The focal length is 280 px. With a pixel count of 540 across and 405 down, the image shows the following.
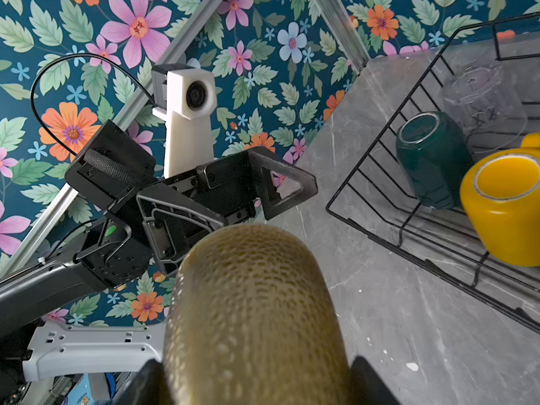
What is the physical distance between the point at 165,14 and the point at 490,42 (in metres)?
0.63

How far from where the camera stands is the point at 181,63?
24.91 inches

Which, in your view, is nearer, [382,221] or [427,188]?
[427,188]

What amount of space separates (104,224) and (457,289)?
1.458 ft

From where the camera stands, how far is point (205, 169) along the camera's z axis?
0.793 feet

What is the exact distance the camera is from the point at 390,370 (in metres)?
0.37

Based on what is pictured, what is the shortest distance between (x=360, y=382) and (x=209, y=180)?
0.20m

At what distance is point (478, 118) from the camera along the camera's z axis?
0.40 metres

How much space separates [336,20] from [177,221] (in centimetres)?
73.9

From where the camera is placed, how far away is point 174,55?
0.60 metres

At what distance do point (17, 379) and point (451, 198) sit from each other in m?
0.62

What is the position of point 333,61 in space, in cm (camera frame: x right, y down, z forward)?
(17.0, -35.7, 80.0)

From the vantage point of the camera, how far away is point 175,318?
3.49 inches

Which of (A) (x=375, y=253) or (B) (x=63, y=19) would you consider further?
(B) (x=63, y=19)

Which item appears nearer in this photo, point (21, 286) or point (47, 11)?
point (21, 286)

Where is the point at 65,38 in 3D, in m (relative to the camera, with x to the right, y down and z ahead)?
(-0.404, -0.300, 0.531)

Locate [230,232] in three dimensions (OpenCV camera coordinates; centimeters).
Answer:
(-1.5, 1.0, 10.3)

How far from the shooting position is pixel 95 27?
1.794 feet

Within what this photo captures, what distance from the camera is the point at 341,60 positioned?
0.81 metres

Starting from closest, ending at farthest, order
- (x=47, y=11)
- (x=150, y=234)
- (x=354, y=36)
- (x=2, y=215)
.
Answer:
(x=150, y=234) < (x=47, y=11) < (x=2, y=215) < (x=354, y=36)

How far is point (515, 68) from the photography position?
49.5cm

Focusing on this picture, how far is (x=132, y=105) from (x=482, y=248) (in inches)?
25.67

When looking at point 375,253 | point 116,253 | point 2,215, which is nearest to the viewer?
point 116,253
